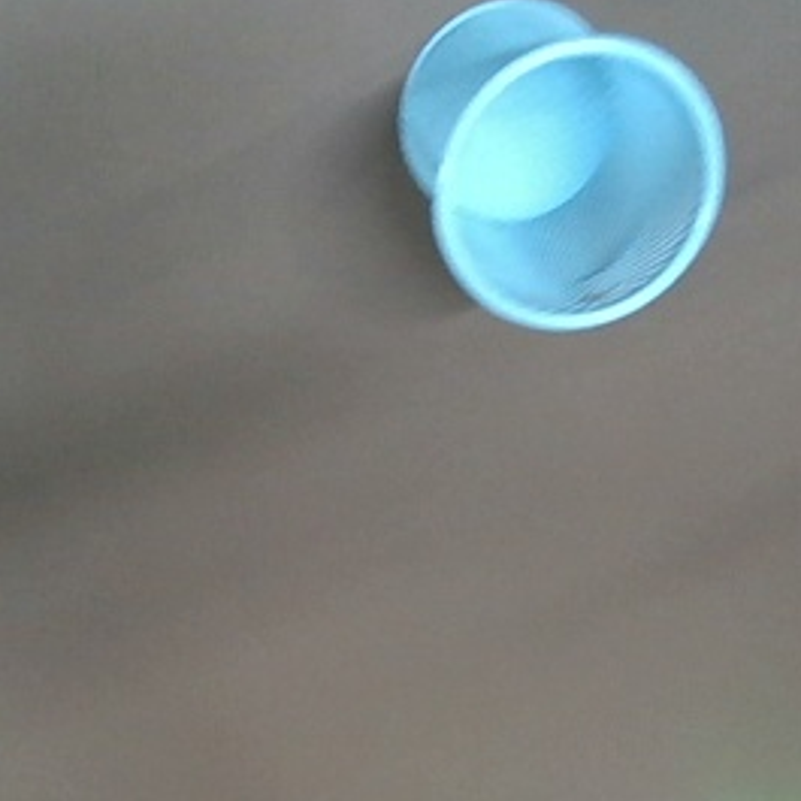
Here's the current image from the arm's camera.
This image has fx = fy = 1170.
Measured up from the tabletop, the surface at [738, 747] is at 0 mm.
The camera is 440 mm above the tabletop.
